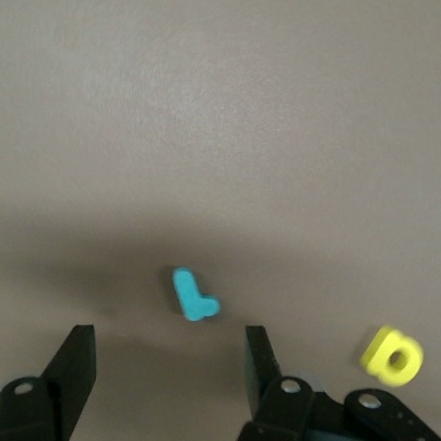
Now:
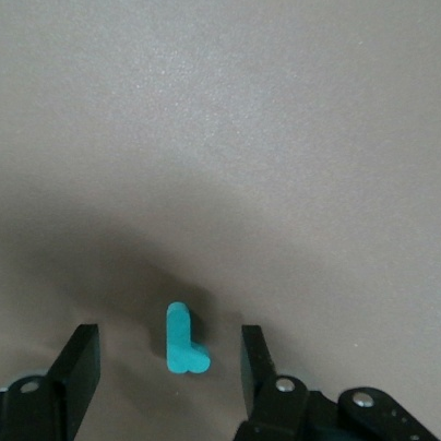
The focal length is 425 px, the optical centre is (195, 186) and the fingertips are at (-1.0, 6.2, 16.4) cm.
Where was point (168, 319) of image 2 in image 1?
[176, 281]
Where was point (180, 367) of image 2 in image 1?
[195, 315]
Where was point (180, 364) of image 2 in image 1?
[195, 312]
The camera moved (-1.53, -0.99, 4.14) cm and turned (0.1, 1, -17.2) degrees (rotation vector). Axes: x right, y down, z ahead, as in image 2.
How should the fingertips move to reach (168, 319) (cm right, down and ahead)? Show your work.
Match in image 1: (176, 281)
Lens distortion: small
With the camera's turn undone = (176, 281) rotated by (-0.1, -1, 17.2) degrees = (141, 271)
Disparity in y = 271 − 319 = -48 px
Pixels from centre = 271 − 186 = 85 px
Depth = (focal length × move down − pixels from centre × move ahead) ÷ disparity = (425 × (-0.99) − 85 × 4.14) ÷ (-48) = (-420.75 − 351.9) ÷ (-48) = -772.65 ÷ (-48) = 16.1 cm
Right of the camera = (x − centre x) × depth ÷ focal length = (168 − 195) × 16.1 ÷ 425 = -1.0 cm
Down from the camera = (y − centre y) × depth ÷ focal length = (319 − 186) × 16.1 ÷ 425 = 5.0 cm
From the fingertips = (right, down, depth) − fingertips = (-1.0, 5.0, 16.1) − (-1.0, 6.2, 16.4) = (0.0, -1.2, -0.3) cm
Between the fingers? maybe
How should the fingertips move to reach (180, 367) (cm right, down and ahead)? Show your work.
Match in image 1: (195, 315)
Lens distortion: small
With the camera's turn undone = (195, 315) rotated by (-0.1, -1, 17.2) degrees = (149, 309)
Disparity in y = 309 − 367 = -58 px
Pixels from centre = 309 − 186 = 123 px
Depth = (focal length × move down − pixels from centre × move ahead) ÷ disparity = (425 × (-0.99) − 123 × 4.14) ÷ (-58) = (-420.75 − 509.22) ÷ (-58) = -929.97 ÷ (-58) = 16.0 cm
Right of the camera = (x − centre x) × depth ÷ focal length = (180 − 195) × 16.0 ÷ 425 = -0.6 cm
Down from the camera = (y − centre y) × depth ÷ focal length = (367 − 186) × 16.0 ÷ 425 = 6.8 cm
From the fingertips = (right, down, depth) − fingertips = (-0.6, 6.8, 16.0) − (-1.0, 6.2, 16.4) = (0.4, 0.6, -0.4) cm
Between the fingers? yes
